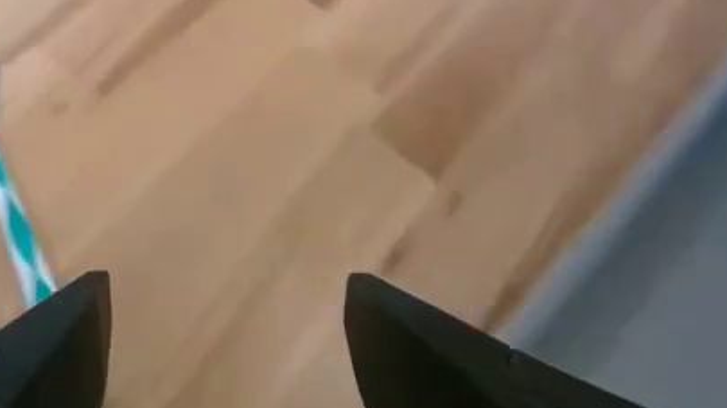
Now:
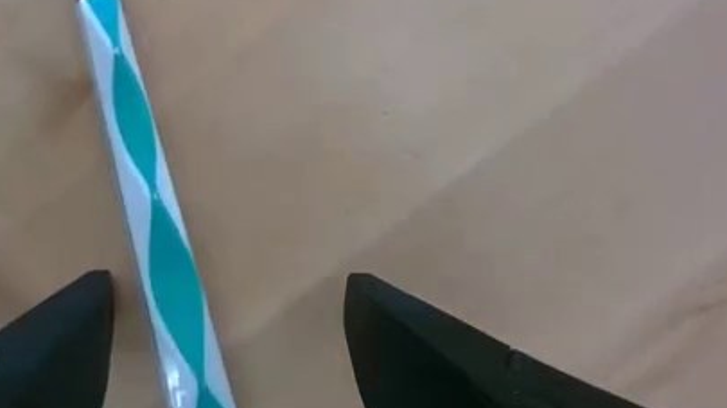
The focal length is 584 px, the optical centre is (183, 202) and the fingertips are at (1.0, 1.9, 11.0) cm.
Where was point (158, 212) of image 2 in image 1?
[14, 213]
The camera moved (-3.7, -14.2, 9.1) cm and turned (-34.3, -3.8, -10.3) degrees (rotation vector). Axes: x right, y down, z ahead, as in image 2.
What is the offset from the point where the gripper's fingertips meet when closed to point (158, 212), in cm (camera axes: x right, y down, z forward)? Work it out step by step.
Same point in image 1: (14, 213)
Lens distortion: small
Corrected for the turn = (14, 213) rotated by (34.3, 3.8, 10.3) degrees = (62, -211)
Disparity in y = -211 − 212 = -423 px
Pixels from centre = -211 − 202 = -413 px
Depth = (focal length × move down − pixels from centre × move ahead) / disparity = (584 × (-14.2) − (-413) × 9.1) / (-423) = (-8292.8 − (-3758.3)) / (-423) = -4534.5 / (-423) = 10.7 cm
Right of the camera = (x − centre x) × depth / focal length = (158 − 183) × 10.7 / 584 = -0.5 cm
Down from the camera = (y − centre y) × depth / focal length = (212 − 202) × 10.7 / 584 = 0.2 cm
Offset = (right, down, depth) − fingertips = (-0.5, 0.2, 10.7) − (1.0, 1.9, 11.0) = (-1.5, -1.7, -0.3) cm
Is that point where the fingertips would close? maybe
